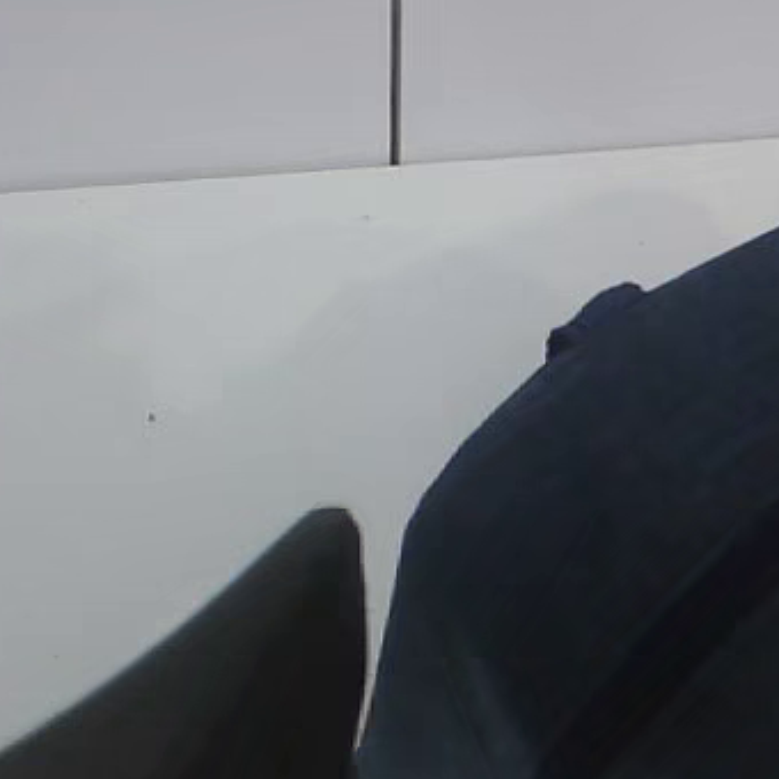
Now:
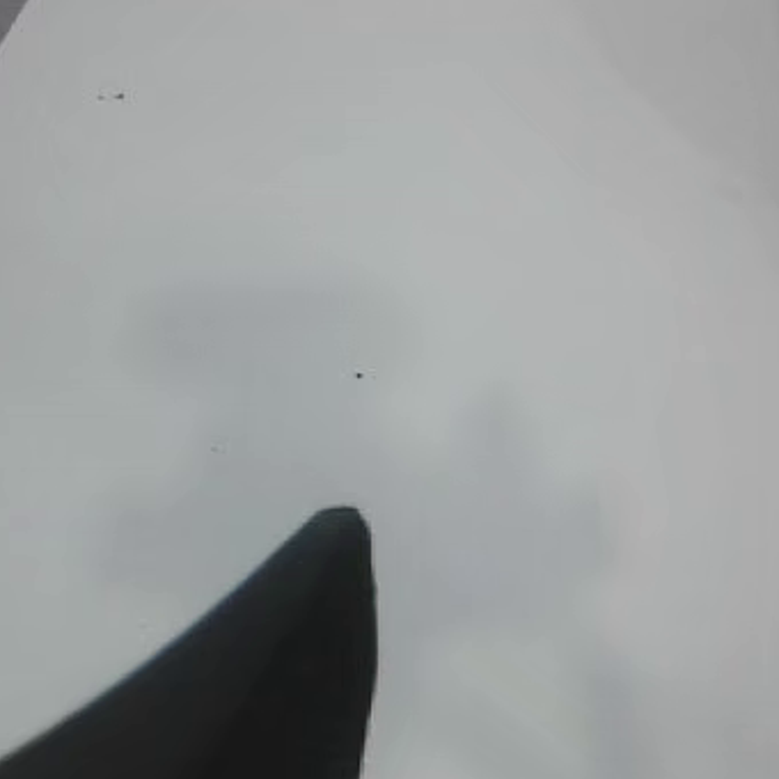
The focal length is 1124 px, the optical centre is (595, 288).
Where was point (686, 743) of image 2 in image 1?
out of view
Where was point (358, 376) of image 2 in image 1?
out of view
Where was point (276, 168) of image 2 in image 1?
out of view
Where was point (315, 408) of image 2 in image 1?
out of view
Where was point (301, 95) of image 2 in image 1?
out of view
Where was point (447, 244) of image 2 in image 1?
out of view
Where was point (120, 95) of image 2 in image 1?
out of view
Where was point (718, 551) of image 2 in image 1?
out of view
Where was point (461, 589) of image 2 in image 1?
out of view
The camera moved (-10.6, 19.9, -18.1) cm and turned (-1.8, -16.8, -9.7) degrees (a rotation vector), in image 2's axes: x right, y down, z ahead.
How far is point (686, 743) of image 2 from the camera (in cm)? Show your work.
In image 1: out of view, so can't triangulate
Depth by eye: about 34.4 cm
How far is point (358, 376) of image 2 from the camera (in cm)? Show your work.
In image 1: out of view, so can't triangulate
Depth by eye: about 42.7 cm
